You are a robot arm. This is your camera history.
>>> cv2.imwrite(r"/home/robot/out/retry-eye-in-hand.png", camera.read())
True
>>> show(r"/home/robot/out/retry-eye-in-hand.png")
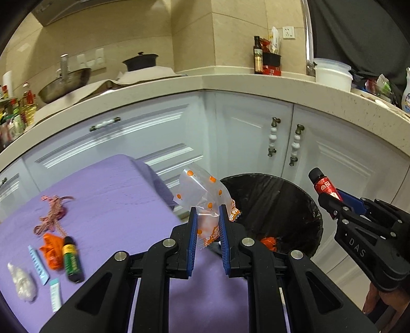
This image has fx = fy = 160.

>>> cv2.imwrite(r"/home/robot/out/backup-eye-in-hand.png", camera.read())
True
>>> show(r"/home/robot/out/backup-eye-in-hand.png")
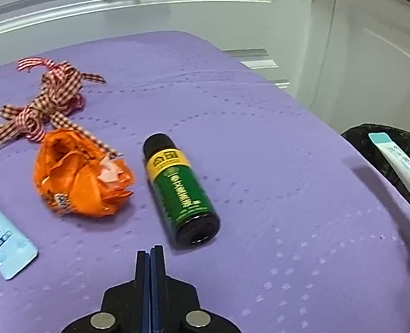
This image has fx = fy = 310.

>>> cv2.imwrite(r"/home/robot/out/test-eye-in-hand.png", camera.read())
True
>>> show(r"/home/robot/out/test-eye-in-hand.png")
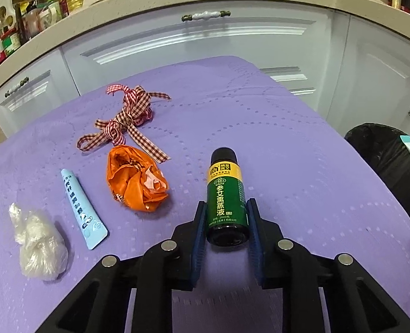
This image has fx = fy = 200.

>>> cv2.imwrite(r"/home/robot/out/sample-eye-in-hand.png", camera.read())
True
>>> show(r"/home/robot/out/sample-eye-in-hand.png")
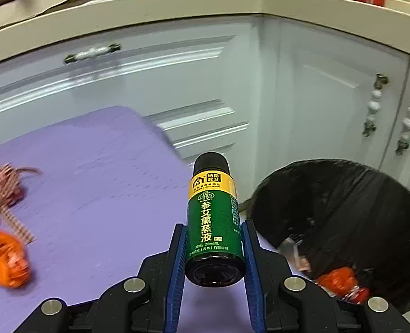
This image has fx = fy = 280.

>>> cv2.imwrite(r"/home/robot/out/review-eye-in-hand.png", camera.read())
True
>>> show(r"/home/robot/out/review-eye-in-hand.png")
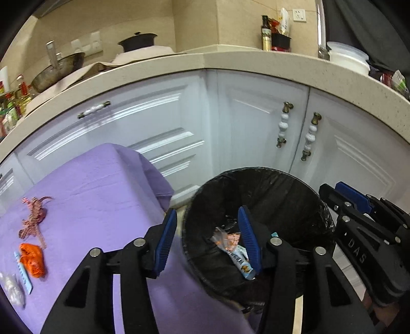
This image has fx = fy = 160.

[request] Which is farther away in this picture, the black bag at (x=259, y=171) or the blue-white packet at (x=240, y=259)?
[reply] The black bag
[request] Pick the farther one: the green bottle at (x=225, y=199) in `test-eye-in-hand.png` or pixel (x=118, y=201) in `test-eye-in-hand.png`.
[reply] Pixel (x=118, y=201) in `test-eye-in-hand.png`
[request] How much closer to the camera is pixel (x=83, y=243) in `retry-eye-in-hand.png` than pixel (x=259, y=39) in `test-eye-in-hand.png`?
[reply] 294 mm
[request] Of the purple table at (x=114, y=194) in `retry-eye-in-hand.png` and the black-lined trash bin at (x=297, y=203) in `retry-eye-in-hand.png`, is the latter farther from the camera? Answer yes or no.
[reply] Yes
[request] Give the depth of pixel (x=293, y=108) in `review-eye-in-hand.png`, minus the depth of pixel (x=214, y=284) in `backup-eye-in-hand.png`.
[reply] 165 mm
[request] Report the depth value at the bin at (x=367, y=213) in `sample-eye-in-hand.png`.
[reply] ~385 mm
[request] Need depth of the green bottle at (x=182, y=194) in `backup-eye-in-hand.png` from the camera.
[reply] ~144 mm
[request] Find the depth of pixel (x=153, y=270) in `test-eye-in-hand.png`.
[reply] ~67 mm
